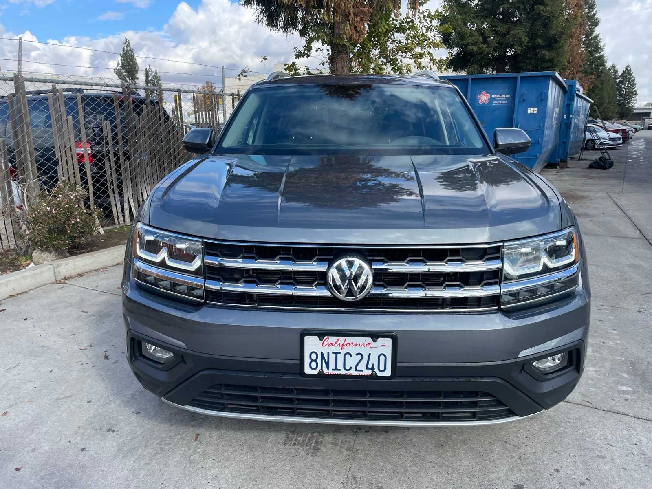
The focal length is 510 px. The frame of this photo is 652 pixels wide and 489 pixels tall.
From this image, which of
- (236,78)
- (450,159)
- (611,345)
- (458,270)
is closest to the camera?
(458,270)

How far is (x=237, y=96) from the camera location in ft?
30.9

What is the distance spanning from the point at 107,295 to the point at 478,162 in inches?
132

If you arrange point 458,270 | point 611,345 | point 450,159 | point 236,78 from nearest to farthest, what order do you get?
point 458,270, point 450,159, point 611,345, point 236,78

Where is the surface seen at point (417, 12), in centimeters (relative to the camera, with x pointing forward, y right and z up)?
(791, 142, 360)

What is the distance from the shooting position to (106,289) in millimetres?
4637

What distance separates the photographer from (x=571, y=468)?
224cm

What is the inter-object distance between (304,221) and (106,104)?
19.8 ft

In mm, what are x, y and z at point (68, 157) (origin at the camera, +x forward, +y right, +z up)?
(6098, -3075, 1038)

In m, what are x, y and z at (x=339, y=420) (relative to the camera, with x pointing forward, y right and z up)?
(2.03, 0.05, -0.70)

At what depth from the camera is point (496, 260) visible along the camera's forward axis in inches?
76.4

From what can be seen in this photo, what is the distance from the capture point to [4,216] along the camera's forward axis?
17.5 feet

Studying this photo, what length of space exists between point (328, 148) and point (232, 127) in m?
0.79

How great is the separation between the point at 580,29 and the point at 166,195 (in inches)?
1685

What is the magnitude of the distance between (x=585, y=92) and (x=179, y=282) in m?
51.7

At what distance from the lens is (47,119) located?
6.72 m

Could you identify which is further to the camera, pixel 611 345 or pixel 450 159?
pixel 611 345

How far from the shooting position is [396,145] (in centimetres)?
303

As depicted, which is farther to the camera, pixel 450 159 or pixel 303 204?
pixel 450 159

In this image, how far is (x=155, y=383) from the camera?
84.7 inches

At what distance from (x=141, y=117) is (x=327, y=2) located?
2.99 m

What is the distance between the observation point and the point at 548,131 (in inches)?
516

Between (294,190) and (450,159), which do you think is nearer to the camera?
(294,190)
